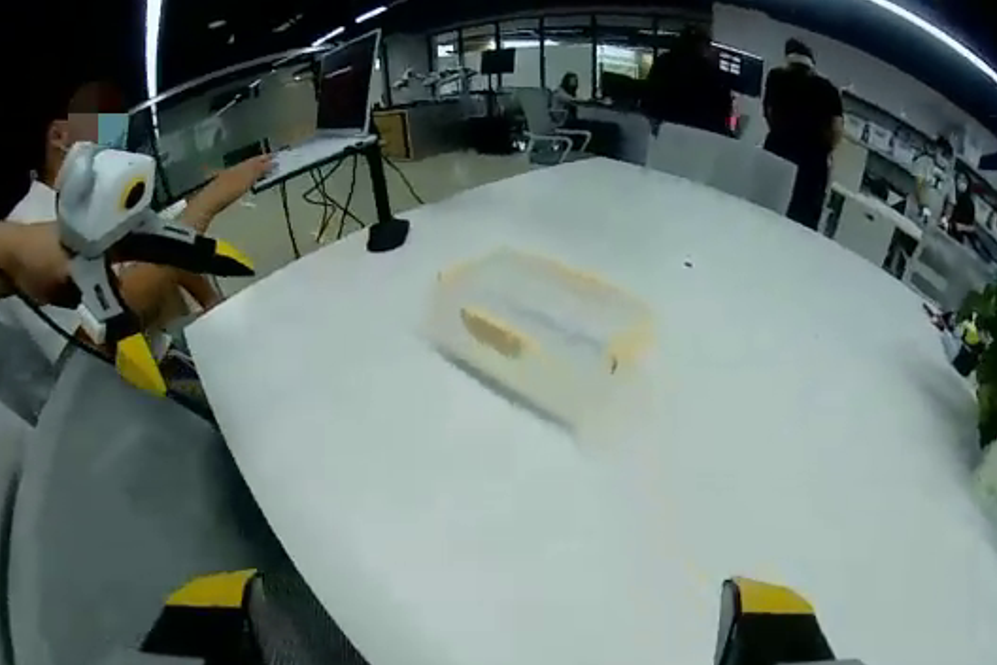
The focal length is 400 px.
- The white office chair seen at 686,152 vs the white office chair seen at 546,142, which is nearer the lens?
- The white office chair seen at 686,152.
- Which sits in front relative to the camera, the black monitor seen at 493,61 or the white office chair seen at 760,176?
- The white office chair.
